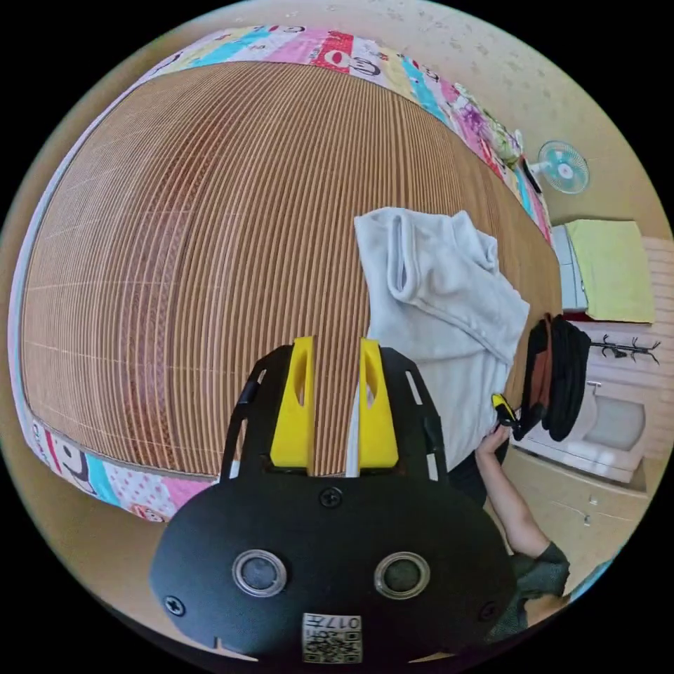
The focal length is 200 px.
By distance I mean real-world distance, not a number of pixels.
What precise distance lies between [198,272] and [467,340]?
14.46 inches

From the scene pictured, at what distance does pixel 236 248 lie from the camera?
6.79 inches

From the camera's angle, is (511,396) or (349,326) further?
(511,396)

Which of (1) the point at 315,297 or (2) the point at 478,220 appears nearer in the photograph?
(1) the point at 315,297

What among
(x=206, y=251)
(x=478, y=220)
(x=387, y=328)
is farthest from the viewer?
(x=478, y=220)

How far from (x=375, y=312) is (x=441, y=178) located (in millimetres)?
327

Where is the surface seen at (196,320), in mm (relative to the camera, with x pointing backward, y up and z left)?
(-165, 24, 143)

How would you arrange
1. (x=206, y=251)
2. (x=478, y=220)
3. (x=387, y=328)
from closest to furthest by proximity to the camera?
(x=206, y=251) < (x=387, y=328) < (x=478, y=220)

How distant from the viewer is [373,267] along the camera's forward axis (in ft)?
0.712

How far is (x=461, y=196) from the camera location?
0.293 m

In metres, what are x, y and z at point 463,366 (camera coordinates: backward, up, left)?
(-0.290, -0.037, -0.204)

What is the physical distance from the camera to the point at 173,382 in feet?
0.518

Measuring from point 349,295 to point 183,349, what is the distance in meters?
0.187

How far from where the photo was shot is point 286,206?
18.5 cm

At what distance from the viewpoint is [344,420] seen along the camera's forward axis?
22.5 centimetres

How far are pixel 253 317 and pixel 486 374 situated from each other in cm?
40.8

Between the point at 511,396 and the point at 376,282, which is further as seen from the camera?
the point at 511,396

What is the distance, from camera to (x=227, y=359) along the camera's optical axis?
7.03 inches

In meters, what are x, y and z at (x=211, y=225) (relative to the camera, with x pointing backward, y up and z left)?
(-0.159, 0.126, 0.136)

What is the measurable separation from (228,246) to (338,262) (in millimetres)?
120

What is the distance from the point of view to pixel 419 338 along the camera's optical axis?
24.2cm

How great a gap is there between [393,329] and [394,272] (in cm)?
6.8

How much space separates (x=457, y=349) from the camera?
0.267 metres
